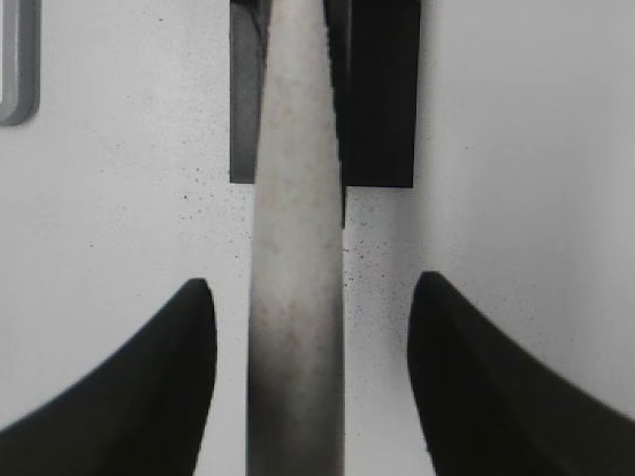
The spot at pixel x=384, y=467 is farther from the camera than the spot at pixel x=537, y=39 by 0.04m.
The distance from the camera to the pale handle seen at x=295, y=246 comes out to 0.10m.
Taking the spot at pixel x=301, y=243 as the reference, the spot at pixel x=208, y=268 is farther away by 0.15m.
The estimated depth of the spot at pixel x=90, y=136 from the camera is 0.24m.
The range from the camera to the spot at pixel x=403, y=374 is 0.26m.
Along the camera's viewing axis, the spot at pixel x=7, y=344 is 0.26m out.
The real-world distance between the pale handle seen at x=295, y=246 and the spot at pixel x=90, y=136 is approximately 0.18m.
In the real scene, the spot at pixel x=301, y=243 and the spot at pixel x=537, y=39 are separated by 0.18m, point to point.
